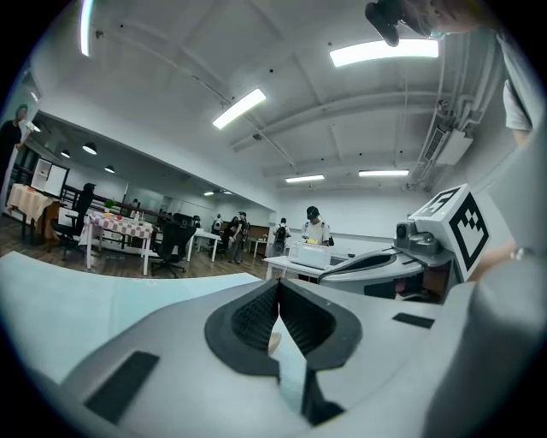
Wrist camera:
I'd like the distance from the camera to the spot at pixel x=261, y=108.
2.24 metres
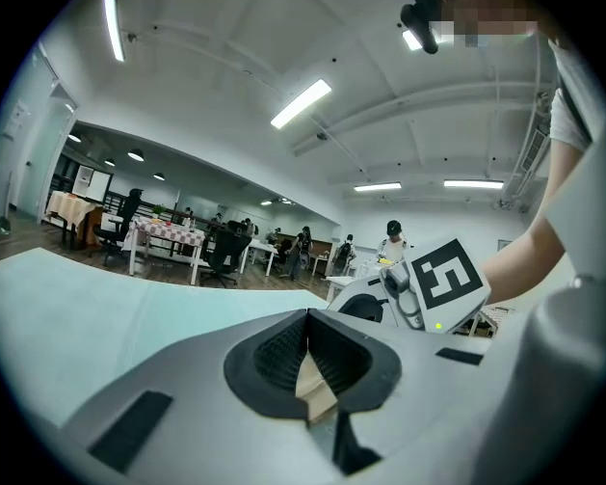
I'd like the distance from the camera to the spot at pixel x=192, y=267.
2.34 metres
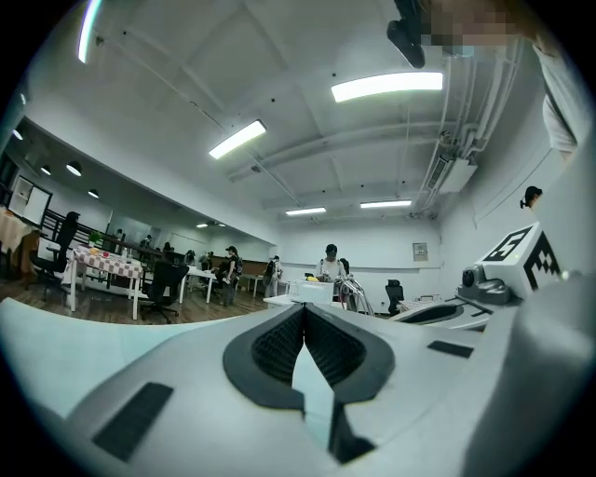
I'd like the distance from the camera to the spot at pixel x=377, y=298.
3.66 metres
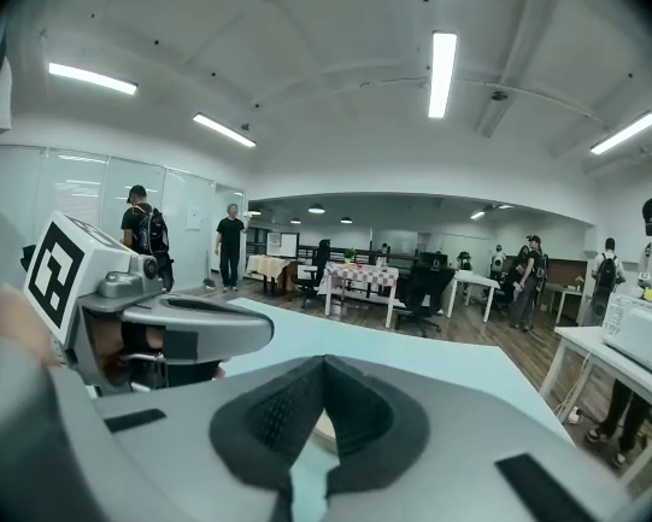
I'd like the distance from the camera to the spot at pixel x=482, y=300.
3.53 metres
